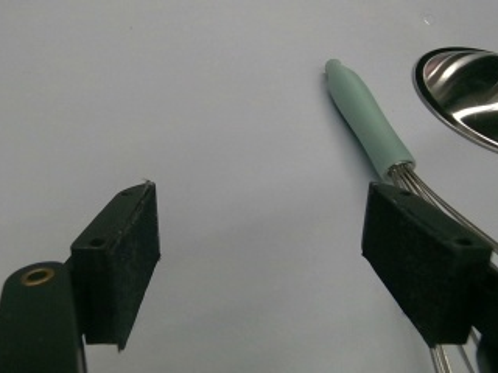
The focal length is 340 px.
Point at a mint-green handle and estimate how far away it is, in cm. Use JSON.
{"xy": [352, 97], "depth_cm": 24.5}
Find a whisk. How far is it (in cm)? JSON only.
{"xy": [391, 159], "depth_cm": 20.5}
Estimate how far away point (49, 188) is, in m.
0.205
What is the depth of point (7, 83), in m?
0.259
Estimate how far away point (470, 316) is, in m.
0.071
